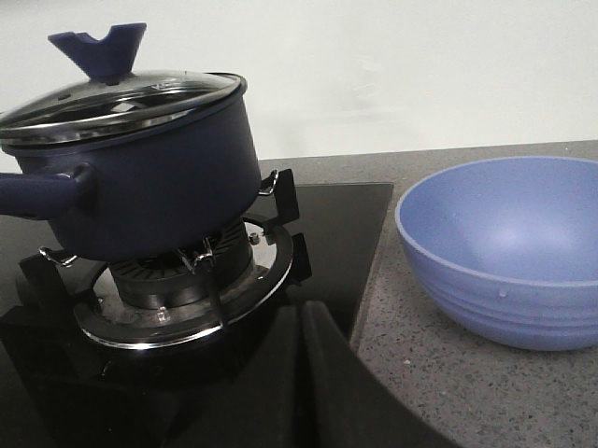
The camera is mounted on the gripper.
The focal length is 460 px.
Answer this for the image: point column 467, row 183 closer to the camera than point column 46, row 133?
No
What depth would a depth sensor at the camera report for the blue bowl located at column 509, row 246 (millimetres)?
326 millimeters
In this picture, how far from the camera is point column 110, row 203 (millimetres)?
277 millimeters
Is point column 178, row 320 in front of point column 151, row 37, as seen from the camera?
Yes
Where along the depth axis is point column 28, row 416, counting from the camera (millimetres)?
273 millimeters
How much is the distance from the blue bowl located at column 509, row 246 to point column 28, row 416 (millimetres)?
328 millimeters
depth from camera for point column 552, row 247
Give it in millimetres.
314 millimeters
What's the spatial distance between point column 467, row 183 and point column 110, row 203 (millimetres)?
232 millimeters
